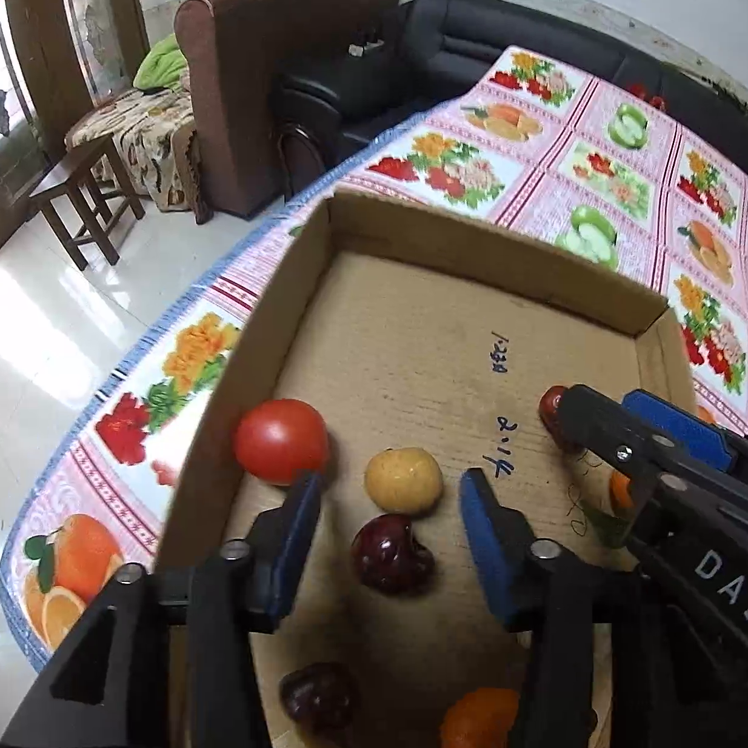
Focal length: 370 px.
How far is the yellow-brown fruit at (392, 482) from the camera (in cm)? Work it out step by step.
True size ≈ 2.9 cm
Opposite edges: (363, 482), (444, 482)
Size in the image = 444 - 363 = 81 px
Distance = focal length × true size / size in the image = 370 × 2.9 / 81 = 13.2 cm
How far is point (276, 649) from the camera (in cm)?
11.3
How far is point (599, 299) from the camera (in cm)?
18.3
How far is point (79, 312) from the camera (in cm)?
112.8
